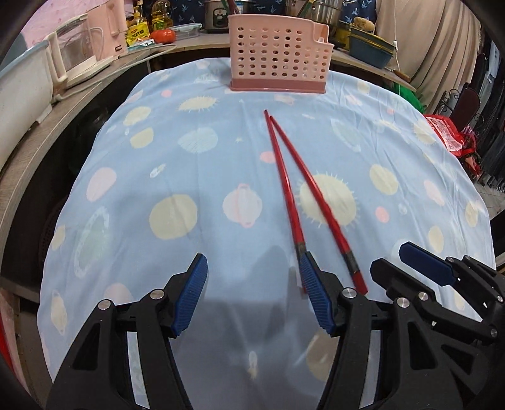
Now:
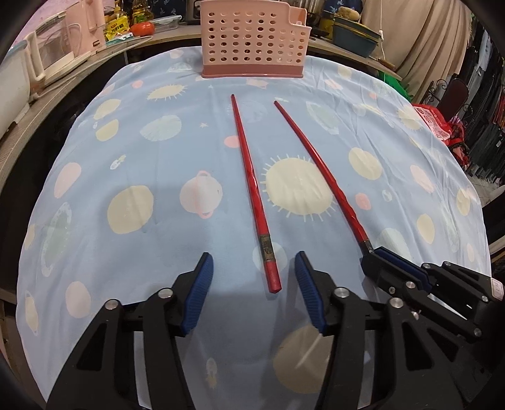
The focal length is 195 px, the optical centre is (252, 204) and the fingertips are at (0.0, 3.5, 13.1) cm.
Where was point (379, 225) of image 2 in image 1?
[395, 236]
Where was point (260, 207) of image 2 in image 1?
[296, 218]
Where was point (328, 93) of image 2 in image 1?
[349, 110]
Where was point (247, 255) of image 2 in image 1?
[285, 261]
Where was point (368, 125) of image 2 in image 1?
[386, 142]
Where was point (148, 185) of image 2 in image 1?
[190, 194]
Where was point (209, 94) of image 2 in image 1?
[240, 109]
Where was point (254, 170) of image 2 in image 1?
[290, 184]
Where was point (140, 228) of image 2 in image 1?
[185, 234]
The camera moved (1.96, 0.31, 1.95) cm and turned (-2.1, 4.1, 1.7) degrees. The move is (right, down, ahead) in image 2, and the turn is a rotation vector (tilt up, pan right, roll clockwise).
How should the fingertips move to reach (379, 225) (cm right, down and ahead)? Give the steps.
In image 1: (395, 236)
Lens distortion: too large to triangulate
Depth by eye ≈ 14.9 cm
Right of the camera ≈ 11.5 cm
Down from the camera ≈ 1.9 cm
Offset = (right, down, depth) − fingertips = (11.5, 1.9, 14.9) − (0.0, 3.5, 13.1) = (11.5, -1.6, 1.8) cm
Is that point where the fingertips would close? no
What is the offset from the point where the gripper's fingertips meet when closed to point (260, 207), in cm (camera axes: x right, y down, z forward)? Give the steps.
In image 1: (296, 218)
Lens distortion: small
Corrected for the turn = (296, 218) rotated by (2.1, -4.1, -1.7) degrees = (282, 210)
Disparity in x = 282 − 260 = 22 px
Pixels from centre = 282 − 252 = 30 px
Depth = (focal length × move right − pixels from centre × move ahead) ÷ disparity = (195 × 1.96 − 30 × 1.95) ÷ 22 = (382.2 − 58.5) ÷ 22 = 323.7 ÷ 22 = 14.7 cm
Right of the camera = (x − centre x) × depth ÷ focal length = (260 − 252) × 14.7 ÷ 195 = 0.6 cm
Down from the camera = (y − centre y) × depth ÷ focal length = (207 − 204) × 14.7 ÷ 195 = 0.2 cm
Offset = (right, down, depth) − fingertips = (0.6, 0.2, 14.7) − (0.0, 3.5, 13.1) = (0.6, -3.3, 1.6) cm
Is that point where the fingertips would close? no
